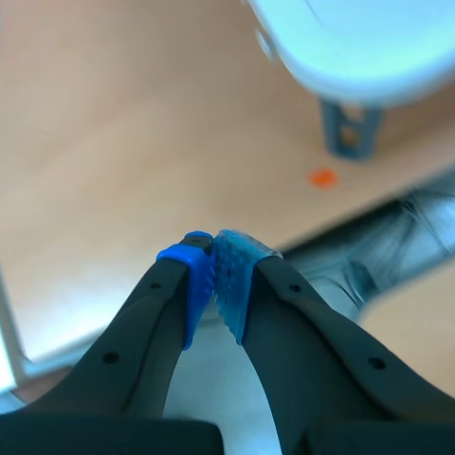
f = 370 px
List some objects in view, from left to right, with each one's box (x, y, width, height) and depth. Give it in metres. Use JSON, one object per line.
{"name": "blue plastic object", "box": [156, 231, 59, 120], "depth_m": 0.113}
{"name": "blue plastic object", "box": [213, 229, 68, 116], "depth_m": 0.113}
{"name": "small orange object", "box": [309, 168, 29, 21], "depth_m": 0.419}

